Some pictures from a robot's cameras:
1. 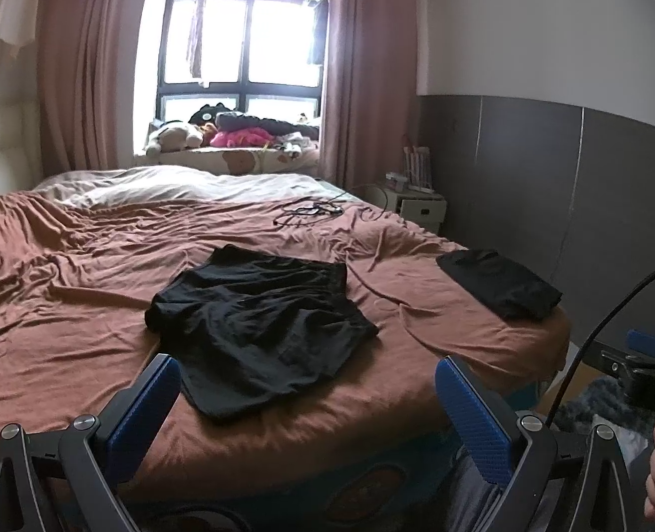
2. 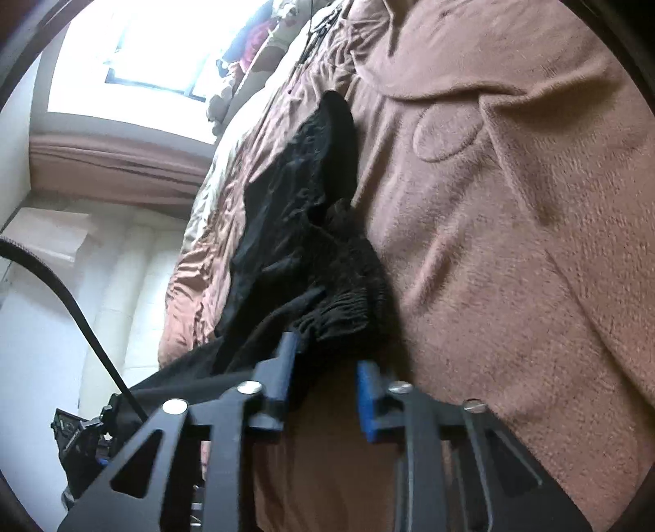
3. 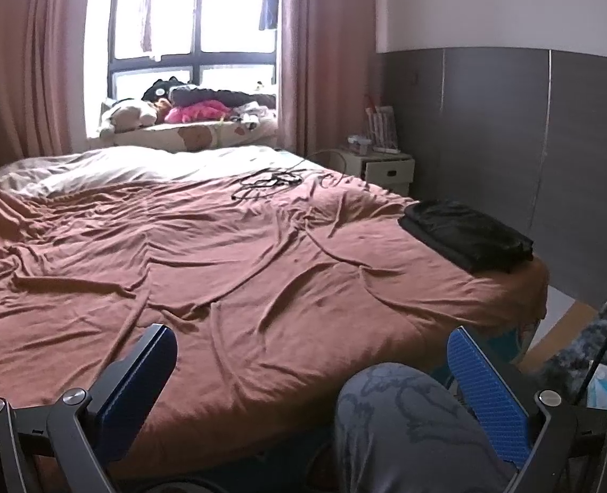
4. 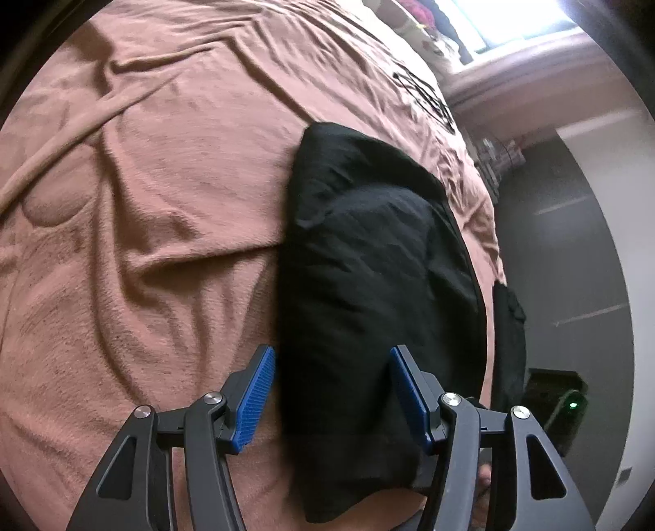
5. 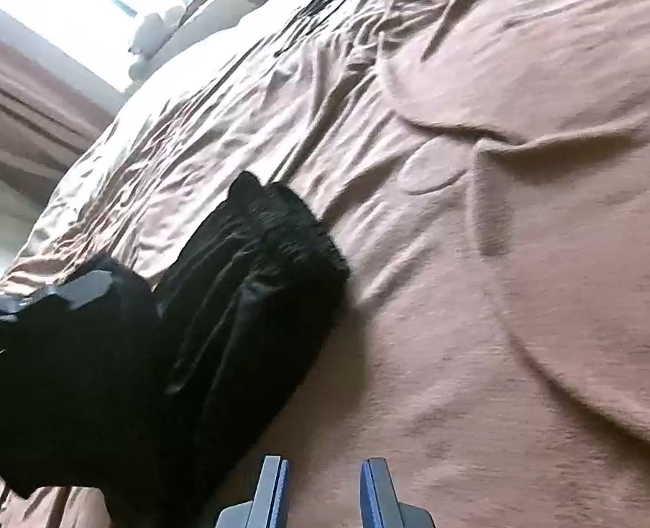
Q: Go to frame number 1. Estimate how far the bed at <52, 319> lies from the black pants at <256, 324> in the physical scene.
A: approximately 0.428 meters
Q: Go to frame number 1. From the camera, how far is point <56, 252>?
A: approximately 0.654 meters
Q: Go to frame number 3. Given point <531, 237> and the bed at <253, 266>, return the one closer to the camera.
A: the bed at <253, 266>
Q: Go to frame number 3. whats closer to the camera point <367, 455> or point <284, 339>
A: point <367, 455>
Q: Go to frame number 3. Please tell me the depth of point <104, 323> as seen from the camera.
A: approximately 0.475 meters
